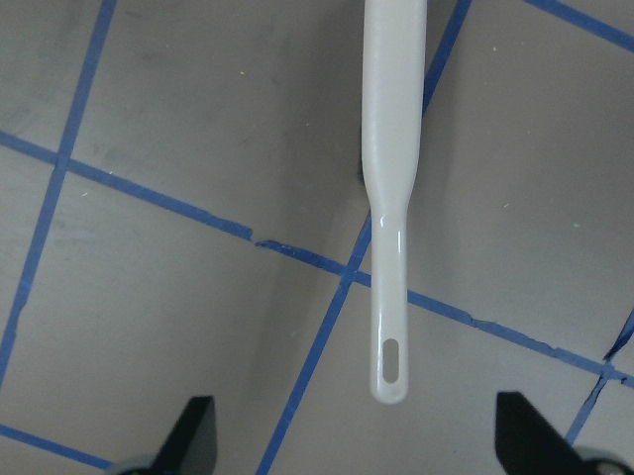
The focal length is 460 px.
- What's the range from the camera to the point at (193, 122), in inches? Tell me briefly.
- About 13.5 inches.
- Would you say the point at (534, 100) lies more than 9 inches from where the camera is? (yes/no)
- yes
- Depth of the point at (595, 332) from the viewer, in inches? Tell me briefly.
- Somewhere near 14.9 inches.
